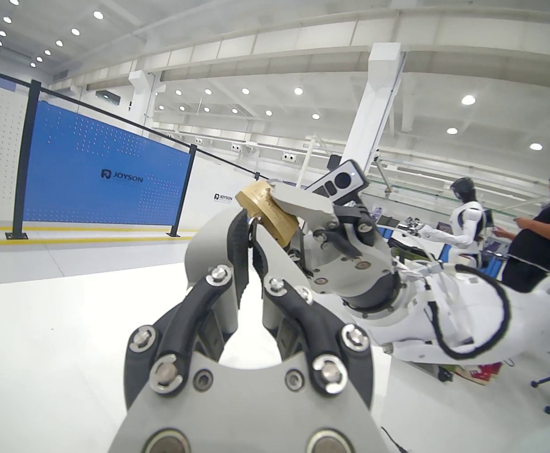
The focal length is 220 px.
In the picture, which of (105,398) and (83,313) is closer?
(105,398)

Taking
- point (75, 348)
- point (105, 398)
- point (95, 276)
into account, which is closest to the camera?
point (105, 398)

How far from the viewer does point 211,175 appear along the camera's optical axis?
2.834m

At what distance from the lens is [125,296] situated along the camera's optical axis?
412mm

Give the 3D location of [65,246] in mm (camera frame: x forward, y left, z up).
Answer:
(1486, 1639, -152)

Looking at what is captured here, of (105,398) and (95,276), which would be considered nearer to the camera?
(105,398)

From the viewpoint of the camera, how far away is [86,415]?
198 millimetres

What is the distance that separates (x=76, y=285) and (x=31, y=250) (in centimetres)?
158.1

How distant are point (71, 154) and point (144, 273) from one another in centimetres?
178.7

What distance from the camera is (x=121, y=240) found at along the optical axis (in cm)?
194.6

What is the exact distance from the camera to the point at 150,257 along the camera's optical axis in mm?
1843

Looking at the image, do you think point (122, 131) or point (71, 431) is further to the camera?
point (122, 131)

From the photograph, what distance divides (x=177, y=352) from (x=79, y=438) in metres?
0.271

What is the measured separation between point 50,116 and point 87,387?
2.056m

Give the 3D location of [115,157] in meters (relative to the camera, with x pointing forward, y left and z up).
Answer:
(1.809, 1.446, 0.633)

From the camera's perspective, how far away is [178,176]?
2.428 metres

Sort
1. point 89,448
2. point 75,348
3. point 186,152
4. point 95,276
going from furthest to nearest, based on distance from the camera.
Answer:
1. point 186,152
2. point 95,276
3. point 75,348
4. point 89,448

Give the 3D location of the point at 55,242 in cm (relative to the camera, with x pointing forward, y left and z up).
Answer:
(147.4, 172.6, -12.1)

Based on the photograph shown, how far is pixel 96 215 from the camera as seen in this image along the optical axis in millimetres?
1825

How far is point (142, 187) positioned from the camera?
2.104m

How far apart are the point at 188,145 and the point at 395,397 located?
290.2 cm

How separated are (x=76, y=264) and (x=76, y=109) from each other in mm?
1211

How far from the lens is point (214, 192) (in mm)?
2995
